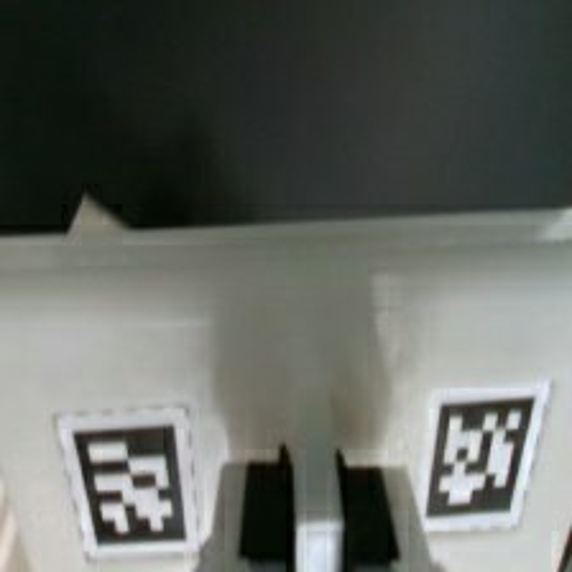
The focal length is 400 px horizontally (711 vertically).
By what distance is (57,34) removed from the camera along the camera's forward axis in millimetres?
208

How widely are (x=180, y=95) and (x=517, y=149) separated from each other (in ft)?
0.701

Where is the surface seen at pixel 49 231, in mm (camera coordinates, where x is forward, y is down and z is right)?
(235, -16, -140)

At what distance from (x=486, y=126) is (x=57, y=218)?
0.860 ft

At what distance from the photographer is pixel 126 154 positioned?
230 millimetres

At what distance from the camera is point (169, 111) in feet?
0.744

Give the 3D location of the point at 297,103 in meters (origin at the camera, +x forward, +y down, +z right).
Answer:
(0.236, -0.059, 0.004)

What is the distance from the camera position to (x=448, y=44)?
0.239 meters

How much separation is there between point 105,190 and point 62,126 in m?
0.028

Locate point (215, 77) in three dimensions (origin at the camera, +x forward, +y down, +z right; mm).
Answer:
(225, -64, -41)

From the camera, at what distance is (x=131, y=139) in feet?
0.748

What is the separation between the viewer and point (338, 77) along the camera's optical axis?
0.235m

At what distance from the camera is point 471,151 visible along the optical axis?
0.260m

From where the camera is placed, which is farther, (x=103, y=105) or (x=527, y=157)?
(x=527, y=157)

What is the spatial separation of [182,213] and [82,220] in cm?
5.6

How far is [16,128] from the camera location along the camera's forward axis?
0.217 m

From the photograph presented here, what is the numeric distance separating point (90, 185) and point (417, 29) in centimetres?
19.4

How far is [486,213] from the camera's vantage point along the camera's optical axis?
275 millimetres

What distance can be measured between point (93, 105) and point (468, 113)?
8.69 inches

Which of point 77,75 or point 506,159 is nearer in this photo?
point 77,75

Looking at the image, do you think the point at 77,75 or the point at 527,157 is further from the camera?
the point at 527,157
